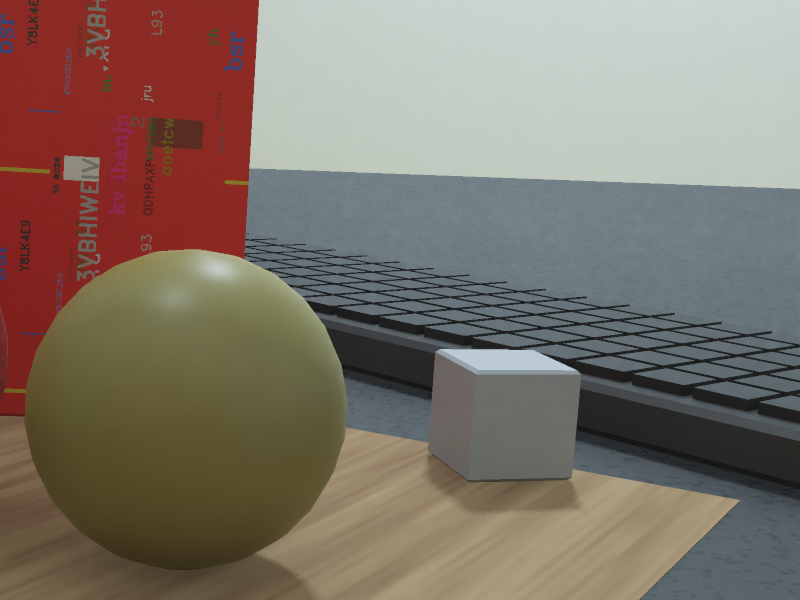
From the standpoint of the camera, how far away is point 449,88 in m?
3.332

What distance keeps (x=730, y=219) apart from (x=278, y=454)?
0.994m

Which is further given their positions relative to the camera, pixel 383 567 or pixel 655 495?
pixel 655 495

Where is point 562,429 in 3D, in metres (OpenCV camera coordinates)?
(0.038, 0.030, 0.342)

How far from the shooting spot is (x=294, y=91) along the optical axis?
3.436 m

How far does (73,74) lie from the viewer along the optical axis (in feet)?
1.171

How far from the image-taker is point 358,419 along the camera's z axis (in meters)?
0.393

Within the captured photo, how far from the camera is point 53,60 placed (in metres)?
0.355

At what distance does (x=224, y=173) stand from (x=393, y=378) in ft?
0.338

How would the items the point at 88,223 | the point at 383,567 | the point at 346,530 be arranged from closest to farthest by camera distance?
the point at 383,567 < the point at 346,530 < the point at 88,223

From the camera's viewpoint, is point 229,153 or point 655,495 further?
point 229,153

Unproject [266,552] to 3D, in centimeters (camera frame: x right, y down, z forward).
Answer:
(-2.5, 4.7, 27.7)

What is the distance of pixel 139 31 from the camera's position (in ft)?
1.175

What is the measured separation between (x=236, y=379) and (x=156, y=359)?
13 mm

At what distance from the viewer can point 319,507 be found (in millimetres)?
309

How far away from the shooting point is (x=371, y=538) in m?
0.291

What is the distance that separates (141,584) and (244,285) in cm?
5.5
